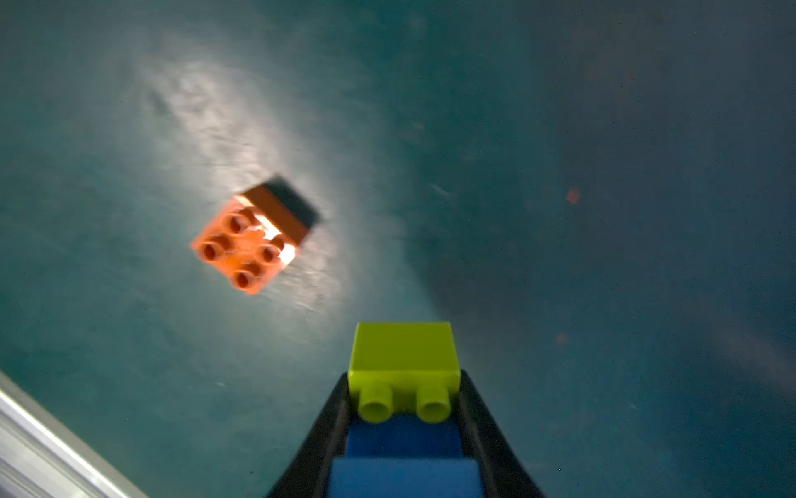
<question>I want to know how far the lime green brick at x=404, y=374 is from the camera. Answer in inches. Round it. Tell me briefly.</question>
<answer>The depth of the lime green brick at x=404, y=374 is 3 in.</answer>
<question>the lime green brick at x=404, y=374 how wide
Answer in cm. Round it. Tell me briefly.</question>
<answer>The physical width of the lime green brick at x=404, y=374 comes out to 3 cm.</answer>
